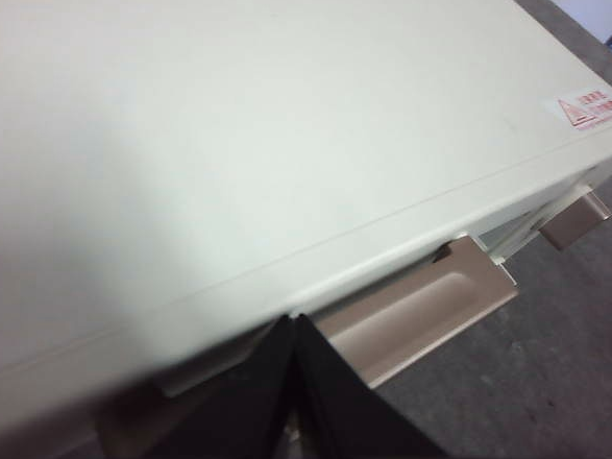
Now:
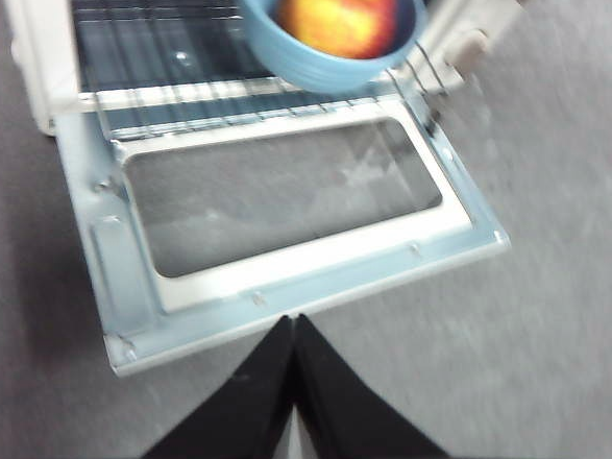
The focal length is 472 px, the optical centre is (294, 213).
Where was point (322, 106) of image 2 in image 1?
hidden
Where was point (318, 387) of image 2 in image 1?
on the gripper
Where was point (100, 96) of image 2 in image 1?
out of view
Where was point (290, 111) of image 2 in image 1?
hidden
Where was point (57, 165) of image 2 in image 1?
out of view
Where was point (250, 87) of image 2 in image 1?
hidden
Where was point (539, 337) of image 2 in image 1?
out of view
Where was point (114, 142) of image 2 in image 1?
out of view
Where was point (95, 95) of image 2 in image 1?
out of view
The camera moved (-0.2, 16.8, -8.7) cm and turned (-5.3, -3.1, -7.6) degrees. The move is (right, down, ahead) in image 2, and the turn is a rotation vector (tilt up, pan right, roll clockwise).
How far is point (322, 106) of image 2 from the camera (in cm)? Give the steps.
Match in image 1: hidden, so can't triangulate
Depth ≈ 38.2 cm
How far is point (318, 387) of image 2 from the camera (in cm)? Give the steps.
Match in image 1: it moves with the camera, so can't triangulate
Depth ≈ 8.3 cm
